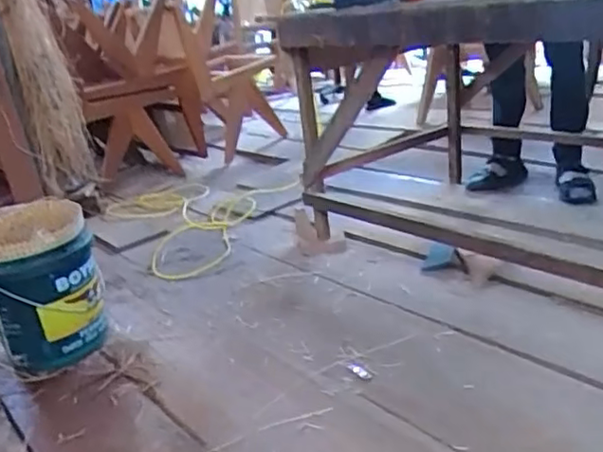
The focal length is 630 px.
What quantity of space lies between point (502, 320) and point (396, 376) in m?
0.306

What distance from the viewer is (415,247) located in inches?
75.41

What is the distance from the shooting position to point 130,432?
4.438 feet

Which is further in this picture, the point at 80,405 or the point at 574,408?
the point at 80,405

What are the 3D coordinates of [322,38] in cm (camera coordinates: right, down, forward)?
(5.8, -50.0, 168.5)

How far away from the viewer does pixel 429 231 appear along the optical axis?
5.576ft

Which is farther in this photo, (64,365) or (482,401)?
(64,365)

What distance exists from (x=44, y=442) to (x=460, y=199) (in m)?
1.596

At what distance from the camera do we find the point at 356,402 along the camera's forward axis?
4.344ft

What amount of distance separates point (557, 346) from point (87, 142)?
2133 millimetres

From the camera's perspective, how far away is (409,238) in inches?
75.43

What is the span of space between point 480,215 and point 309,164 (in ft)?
2.273

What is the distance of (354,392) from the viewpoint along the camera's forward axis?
135.6 centimetres

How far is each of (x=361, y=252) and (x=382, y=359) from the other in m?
0.583

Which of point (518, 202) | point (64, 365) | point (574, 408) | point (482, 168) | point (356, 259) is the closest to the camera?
point (574, 408)

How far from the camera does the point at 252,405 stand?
4.448ft

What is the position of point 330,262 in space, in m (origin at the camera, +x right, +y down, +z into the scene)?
(0.092, 0.117, 1.973)

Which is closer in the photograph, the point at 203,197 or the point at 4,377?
the point at 4,377

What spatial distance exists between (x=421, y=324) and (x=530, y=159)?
1321 millimetres

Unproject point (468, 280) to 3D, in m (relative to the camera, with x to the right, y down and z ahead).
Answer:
(0.472, 0.152, 1.749)

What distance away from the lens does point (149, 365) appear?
1.604 metres

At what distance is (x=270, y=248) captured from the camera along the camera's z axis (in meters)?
2.165

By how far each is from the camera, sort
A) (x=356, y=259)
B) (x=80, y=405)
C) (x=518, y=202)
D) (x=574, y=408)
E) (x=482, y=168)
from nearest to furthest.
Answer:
(x=574, y=408) → (x=80, y=405) → (x=356, y=259) → (x=518, y=202) → (x=482, y=168)
